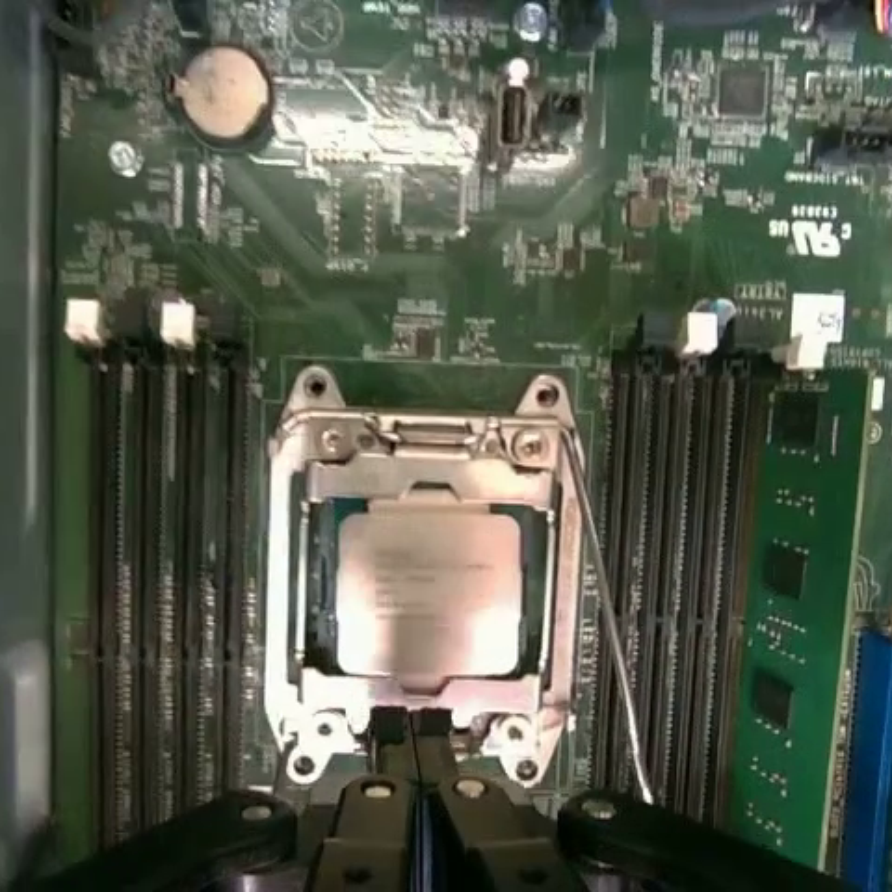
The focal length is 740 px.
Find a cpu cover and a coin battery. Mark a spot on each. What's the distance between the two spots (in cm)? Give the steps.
Cpu cover: at (422, 478), depth ≈ 17.2 cm
Coin battery: at (223, 93), depth ≈ 16.7 cm
Difference across the image ≈ 9.9 cm
Depth difference = 17.2 − 16.7 = 0.5 cm
Distance = √(difference across the image² + depth difference²) = √(9.9² + 0.5²) = 9.9 cm
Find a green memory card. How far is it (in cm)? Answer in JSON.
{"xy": [803, 630], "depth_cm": 15.9}
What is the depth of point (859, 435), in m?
0.147
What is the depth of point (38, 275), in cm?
16.9
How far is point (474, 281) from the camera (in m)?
0.177
